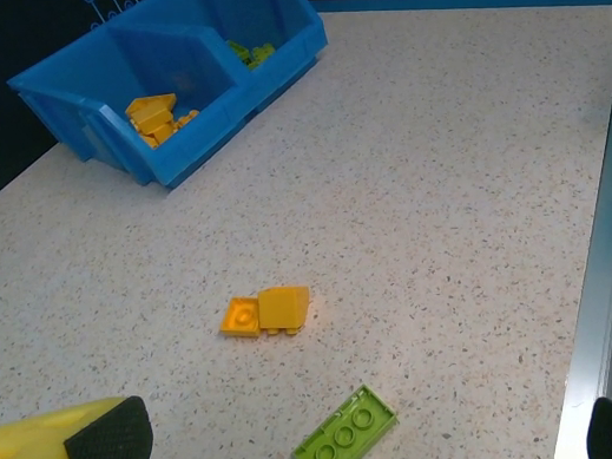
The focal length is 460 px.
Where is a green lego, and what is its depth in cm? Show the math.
Pixel: (327, 456)
Edges: (326, 420), (362, 456)
Size in pixels = sqrt((362 - 326)^2 + (456 - 420)^2) = 51 px
True size ≈ 3.4 cm
Distance = focal length * true size / size in pixels = 460 * 3.4 / 51 = 30.7 cm
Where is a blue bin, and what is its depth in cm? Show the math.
Pixel: (164, 46)
Edges: (69, 147), (308, 3)
Size in pixels = sqrt((308 - 69)^2 + (147 - 3)^2) = 279 px
True size ≈ 35.8 cm
Distance = focal length * true size / size in pixels = 460 * 35.8 / 279 = 59.0 cm
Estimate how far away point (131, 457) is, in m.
0.088
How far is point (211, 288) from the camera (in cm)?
41.2
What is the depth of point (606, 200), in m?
0.389
